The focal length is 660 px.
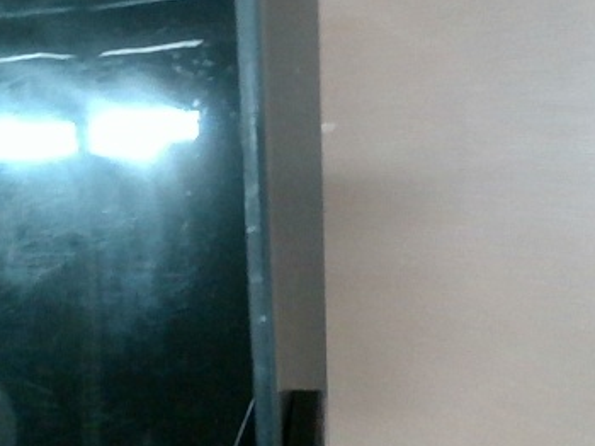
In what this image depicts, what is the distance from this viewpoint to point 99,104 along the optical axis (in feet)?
0.742

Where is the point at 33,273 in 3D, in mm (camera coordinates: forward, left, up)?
(240, 94, -18)

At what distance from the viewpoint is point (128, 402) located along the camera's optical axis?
0.239 m

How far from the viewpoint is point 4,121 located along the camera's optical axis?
0.234m

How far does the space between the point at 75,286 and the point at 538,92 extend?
0.625 ft

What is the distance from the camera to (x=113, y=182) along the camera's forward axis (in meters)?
0.230

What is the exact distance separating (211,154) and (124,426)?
0.335ft

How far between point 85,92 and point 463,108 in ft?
0.473

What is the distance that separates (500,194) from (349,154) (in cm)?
6.4

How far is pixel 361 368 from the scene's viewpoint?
28.1cm

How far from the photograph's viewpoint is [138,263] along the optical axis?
9.13 inches

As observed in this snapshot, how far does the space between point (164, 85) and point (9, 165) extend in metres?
0.064

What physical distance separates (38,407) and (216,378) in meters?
0.069

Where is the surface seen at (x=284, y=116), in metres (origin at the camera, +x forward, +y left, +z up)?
(0.131, 0.002, 0.021)

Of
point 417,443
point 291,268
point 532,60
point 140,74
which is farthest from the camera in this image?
point 417,443

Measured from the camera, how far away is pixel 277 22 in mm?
126

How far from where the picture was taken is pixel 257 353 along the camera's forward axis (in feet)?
0.399

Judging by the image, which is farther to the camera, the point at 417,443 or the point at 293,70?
the point at 417,443

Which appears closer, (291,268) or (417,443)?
(291,268)

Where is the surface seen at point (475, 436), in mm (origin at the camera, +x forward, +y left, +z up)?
(274, -74, -88)

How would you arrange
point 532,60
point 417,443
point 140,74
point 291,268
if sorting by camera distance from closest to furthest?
point 291,268
point 140,74
point 532,60
point 417,443

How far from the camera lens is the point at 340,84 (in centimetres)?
27.1
